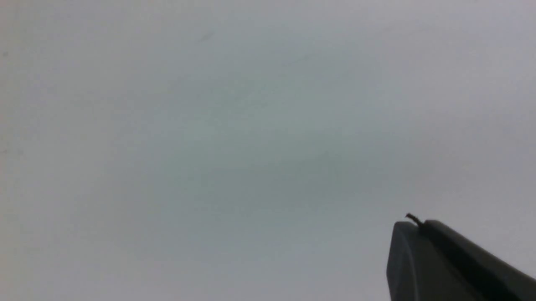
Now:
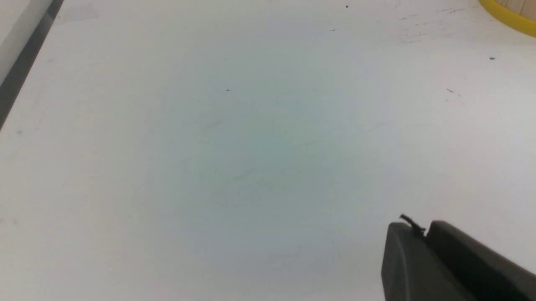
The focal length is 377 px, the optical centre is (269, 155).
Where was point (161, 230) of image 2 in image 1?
[161, 165]
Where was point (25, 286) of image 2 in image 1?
[37, 222]
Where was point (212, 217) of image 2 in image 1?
[210, 150]
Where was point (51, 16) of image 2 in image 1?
out of view
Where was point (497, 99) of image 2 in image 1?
[504, 12]
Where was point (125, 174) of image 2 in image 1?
[118, 108]
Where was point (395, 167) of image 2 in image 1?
[392, 92]
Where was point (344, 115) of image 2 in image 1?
[341, 36]
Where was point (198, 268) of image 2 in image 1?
[200, 201]
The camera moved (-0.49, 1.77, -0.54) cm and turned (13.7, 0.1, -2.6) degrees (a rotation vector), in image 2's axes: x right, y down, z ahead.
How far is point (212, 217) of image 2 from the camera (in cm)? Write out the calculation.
Match in image 1: (210, 150)
Lens distortion: small
With the camera's turn undone = (210, 150) rotated by (-13.7, -0.1, 2.6) degrees = (206, 239)
Shift in y = 239 - 217 = 22 px
Pixels from centre = 239 - 155 = 84 px
Depth = (focal length · move down - pixels from centre · move ahead) / shift = (377 · 1.77 - 84 · (-0.54)) / 22 = (667.29 - (-45.36)) / 22 = 712.65 / 22 = 32.4 cm
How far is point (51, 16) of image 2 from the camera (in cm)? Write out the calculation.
Match in image 1: out of view, so can't triangulate
Depth ≈ 58.1 cm
